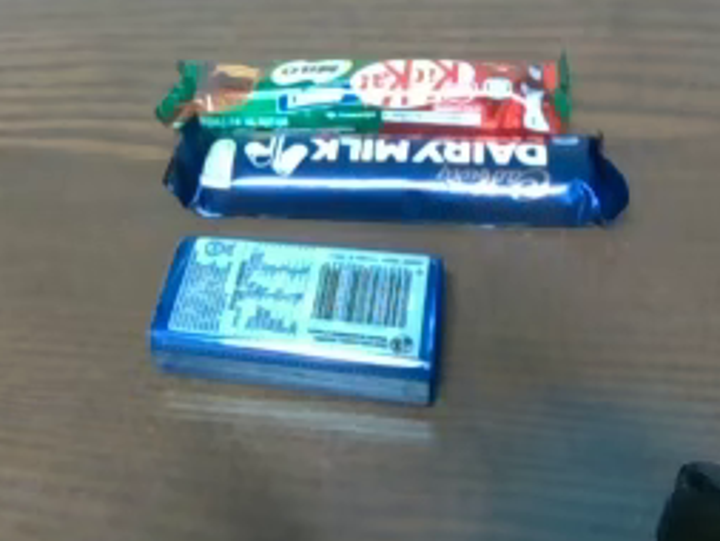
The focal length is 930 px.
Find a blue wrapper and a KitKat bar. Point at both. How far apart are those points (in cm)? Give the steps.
Blue wrapper: at (323, 175), depth ≈ 29.4 cm
KitKat bar: at (394, 98), depth ≈ 30.9 cm
Offset in the image plane ≈ 3.6 cm
Depth offset = 30.9 − 29.4 = 1.5 cm
Total distance = √(offset in the image plane² + depth offset²) = √(3.6² + 1.5²) = 3.9 cm
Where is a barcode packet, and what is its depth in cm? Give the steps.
Position in the image: (286, 314)
Edge pixels: (157, 303), (437, 331)
Apparent span = √((437 − 157)² + (331 − 303)²) = 281 px
Physical span ≈ 7.7 cm
Depth = focal length × physical span ÷ apparent span = 930 × 7.7 ÷ 281 = 25.5 cm
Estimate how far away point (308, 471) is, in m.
0.242
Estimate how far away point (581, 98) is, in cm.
32.3
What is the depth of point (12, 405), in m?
0.271
